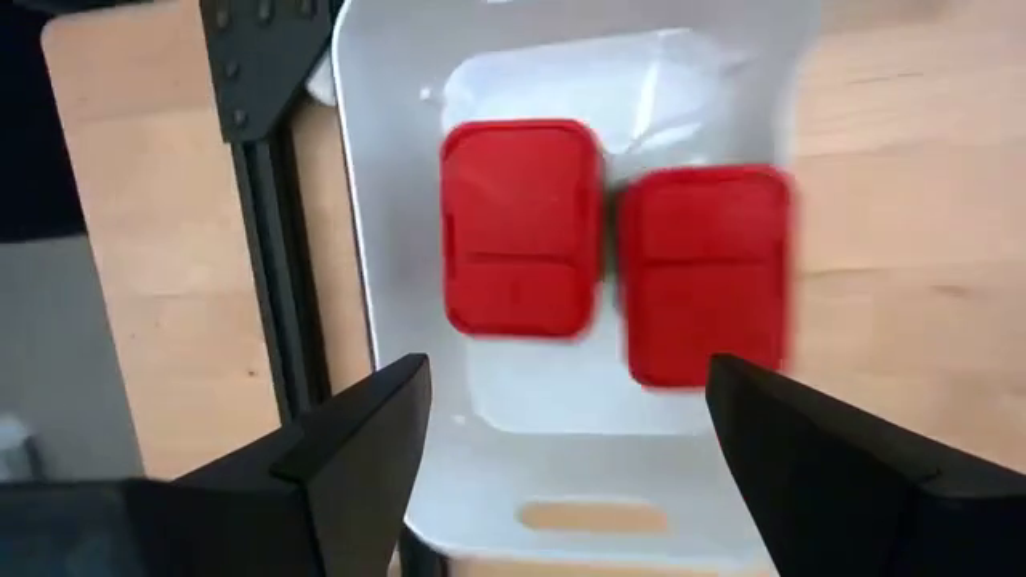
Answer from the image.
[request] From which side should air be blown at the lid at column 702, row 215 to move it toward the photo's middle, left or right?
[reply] right
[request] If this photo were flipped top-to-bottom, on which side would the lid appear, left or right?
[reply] right
